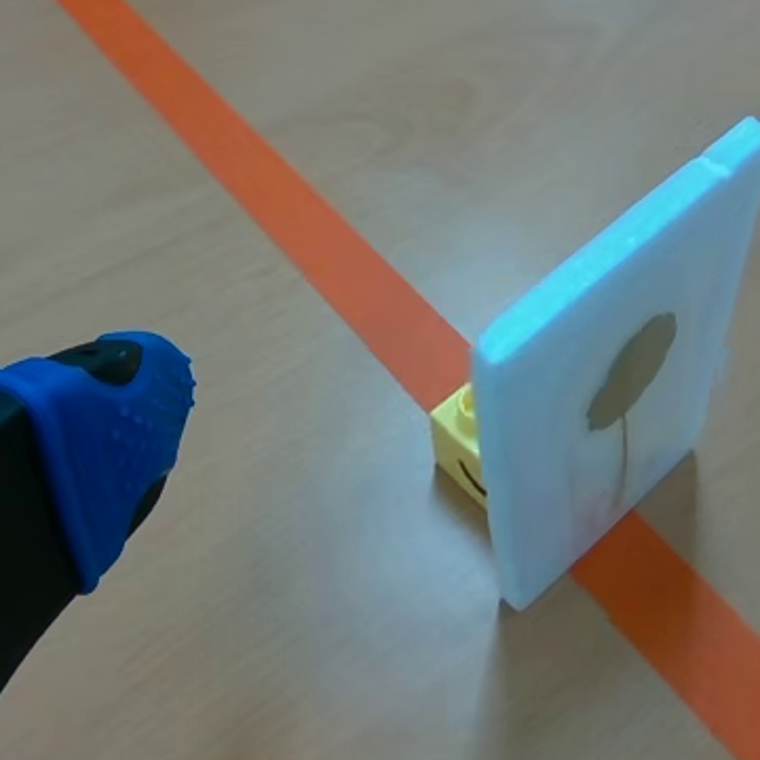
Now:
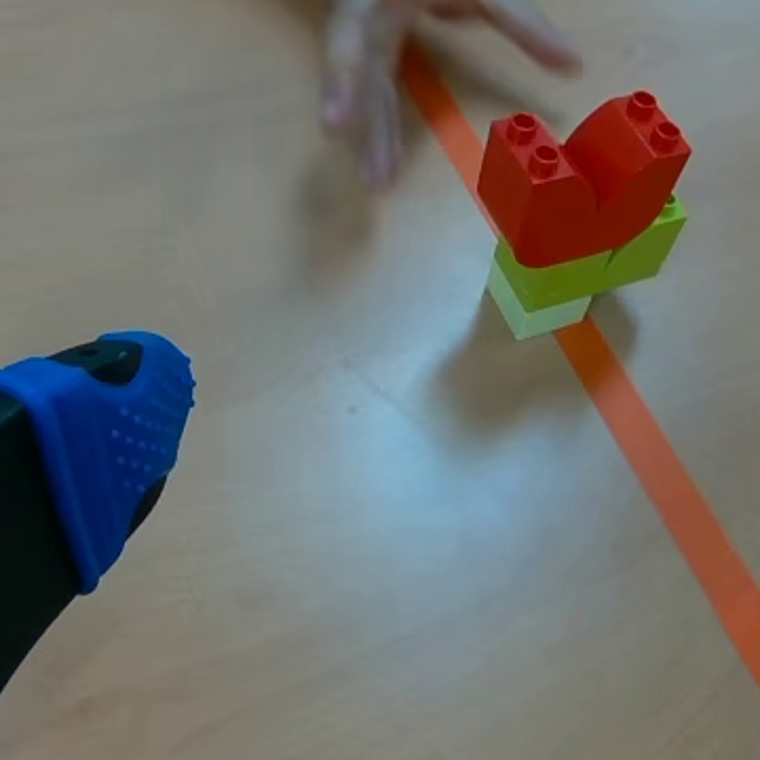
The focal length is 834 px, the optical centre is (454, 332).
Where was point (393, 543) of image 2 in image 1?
out of view
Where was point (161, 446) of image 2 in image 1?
on the gripper
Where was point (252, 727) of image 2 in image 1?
out of view
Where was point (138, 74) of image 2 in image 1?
out of view
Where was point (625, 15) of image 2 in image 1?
out of view
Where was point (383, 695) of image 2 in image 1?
out of view
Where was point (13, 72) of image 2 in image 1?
out of view
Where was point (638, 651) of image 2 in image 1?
out of view
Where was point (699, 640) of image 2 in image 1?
out of view
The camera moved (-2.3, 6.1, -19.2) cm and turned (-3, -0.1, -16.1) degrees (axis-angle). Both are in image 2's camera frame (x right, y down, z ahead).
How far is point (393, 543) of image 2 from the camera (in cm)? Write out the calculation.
Same point in image 1: out of view, so can't triangulate
Estimated depth ≈ 28.9 cm
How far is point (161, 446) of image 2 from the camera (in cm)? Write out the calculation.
Same point in image 1: it moves with the camera, so can't triangulate
Estimated depth ≈ 10.3 cm
